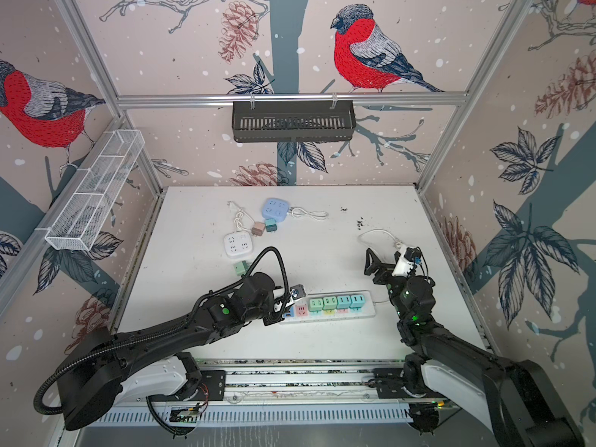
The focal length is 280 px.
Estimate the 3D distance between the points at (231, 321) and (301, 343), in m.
0.34
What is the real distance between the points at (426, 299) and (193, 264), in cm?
74.5
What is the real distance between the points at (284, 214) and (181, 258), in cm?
42.5
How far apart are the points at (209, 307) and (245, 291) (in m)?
0.08
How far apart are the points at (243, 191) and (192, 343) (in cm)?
79.0
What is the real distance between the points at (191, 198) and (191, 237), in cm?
22.0
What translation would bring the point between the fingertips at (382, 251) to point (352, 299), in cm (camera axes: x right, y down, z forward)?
-9.6, 14.3, -1.7
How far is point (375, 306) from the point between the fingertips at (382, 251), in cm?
18.0
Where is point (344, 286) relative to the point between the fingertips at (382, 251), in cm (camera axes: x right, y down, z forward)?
-9.0, 13.4, 9.3
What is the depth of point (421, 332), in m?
0.63
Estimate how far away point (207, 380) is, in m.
0.75
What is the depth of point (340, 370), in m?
0.78
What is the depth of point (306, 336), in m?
0.84
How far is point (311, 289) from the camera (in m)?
0.93
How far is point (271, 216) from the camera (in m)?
1.11
